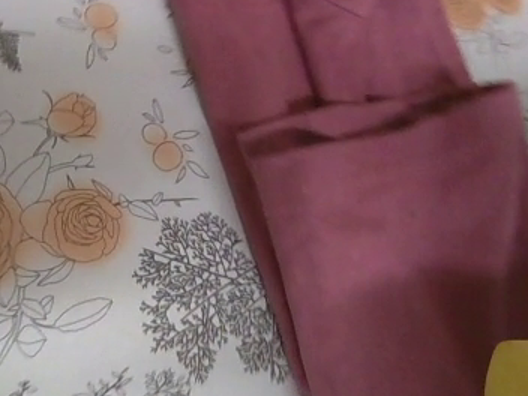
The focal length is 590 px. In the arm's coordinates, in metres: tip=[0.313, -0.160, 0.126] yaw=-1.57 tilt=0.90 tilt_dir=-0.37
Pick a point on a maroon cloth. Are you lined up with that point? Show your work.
Maroon cloth: at (378, 168)
Going straight down, the gripper lands at: (55, 379)
Gap right in the image ≈ 0.114 m
Gap up in the image ≈ 0.076 m
Image right, in the arm's axes = (cos(yaw), sin(yaw)) = (cos(-1.57), sin(-1.57)) = (0.001, -1.000)
Image up, in the arm's axes = (-sin(yaw), cos(yaw)) = (1.000, 0.001)
Move = gap right * image right + gap up * image up = 0.114 * (0.001, -1.000) + 0.076 * (1.000, 0.001) = (0.076, -0.114) m
Target = tip + move = (0.313, -0.160) + (0.076, -0.114) = (0.389, -0.274) m
Distance to move = sqrt(0.076^2 + (-0.114)^2) = 0.137 m
Lined up (within 0.02 m)? 0.137 >= 0.02, so no
